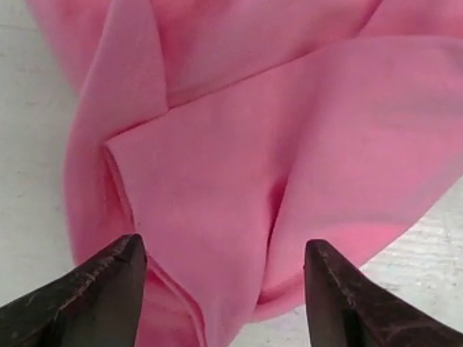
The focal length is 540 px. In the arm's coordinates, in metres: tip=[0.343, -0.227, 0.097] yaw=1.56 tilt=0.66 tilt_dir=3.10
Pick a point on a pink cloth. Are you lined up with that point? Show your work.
Pink cloth: at (292, 40)
Spot straight below the gripper: (224, 195)
Offset right in the picture ≈ 0.026 m
Offset up in the picture ≈ 0.059 m
Picture right, in the arm's axes = (cos(yaw), sin(yaw)) = (cos(1.56), sin(1.56)) = (0.011, 1.000)
Picture up, in the arm's axes = (-sin(yaw), cos(yaw)) = (-1.000, 0.011)
Move = offset right * picture right + offset up * picture up = 0.026 * (0.011, 1.000) + 0.059 * (-1.000, 0.011) = (-0.059, 0.027) m
Goal = tip + move = (0.343, -0.227) + (-0.059, 0.027) = (0.284, -0.200) m
Length of the move = sqrt((-0.059)^2 + 0.027^2) = 0.065 m
Lined up (within 0.02 m)? 0.065 >= 0.02, so no
